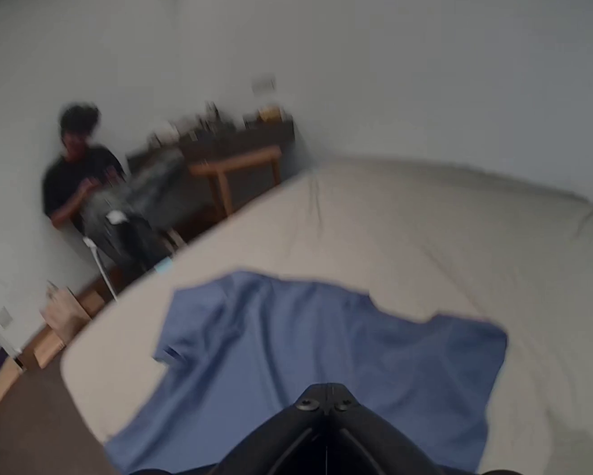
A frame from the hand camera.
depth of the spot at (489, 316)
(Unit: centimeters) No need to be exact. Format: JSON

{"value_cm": 31}

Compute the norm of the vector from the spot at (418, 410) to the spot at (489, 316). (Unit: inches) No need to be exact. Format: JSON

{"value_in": 8}

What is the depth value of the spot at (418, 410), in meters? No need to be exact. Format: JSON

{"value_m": 0.22}

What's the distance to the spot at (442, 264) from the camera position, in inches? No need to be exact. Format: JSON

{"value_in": 18}

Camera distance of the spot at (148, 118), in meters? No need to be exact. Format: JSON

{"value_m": 1.52}

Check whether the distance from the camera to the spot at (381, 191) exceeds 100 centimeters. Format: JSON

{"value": false}

